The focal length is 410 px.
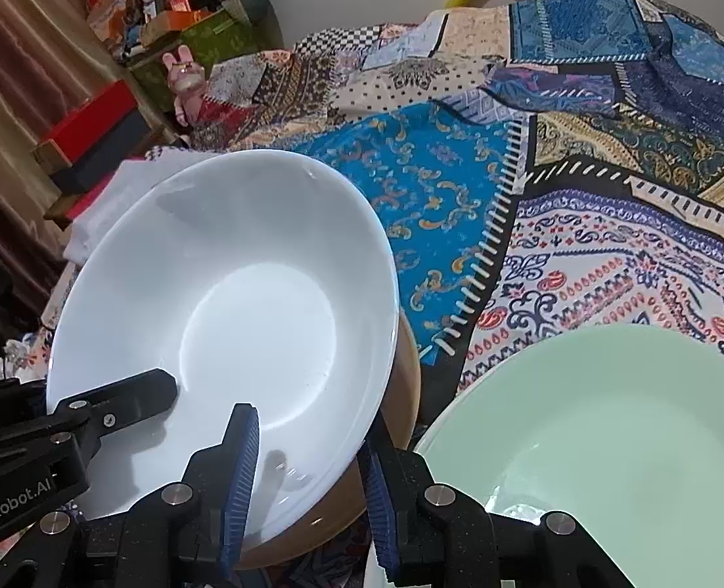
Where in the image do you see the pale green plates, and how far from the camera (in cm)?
[609,475], 13.2 cm

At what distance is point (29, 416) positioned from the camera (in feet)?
0.418

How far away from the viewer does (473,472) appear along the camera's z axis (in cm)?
14.4

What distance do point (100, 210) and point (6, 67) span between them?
1.141 metres

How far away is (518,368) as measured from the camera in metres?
0.157

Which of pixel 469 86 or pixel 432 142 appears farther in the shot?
pixel 469 86

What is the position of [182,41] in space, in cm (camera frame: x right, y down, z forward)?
(-59.9, -93.0, 115.3)

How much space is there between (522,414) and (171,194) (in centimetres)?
17.5

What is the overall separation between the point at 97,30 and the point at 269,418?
1.907 m

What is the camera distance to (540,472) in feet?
0.466

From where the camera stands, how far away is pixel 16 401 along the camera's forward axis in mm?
128

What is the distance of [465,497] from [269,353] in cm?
10.2

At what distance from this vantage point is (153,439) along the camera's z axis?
5.76 inches

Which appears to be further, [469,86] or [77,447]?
[469,86]

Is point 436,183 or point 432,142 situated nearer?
point 436,183

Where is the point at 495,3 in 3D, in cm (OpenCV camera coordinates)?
(52.6, -105.0, 114.3)

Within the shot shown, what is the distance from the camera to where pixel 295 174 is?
0.473 feet

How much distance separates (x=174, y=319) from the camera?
17.3 cm
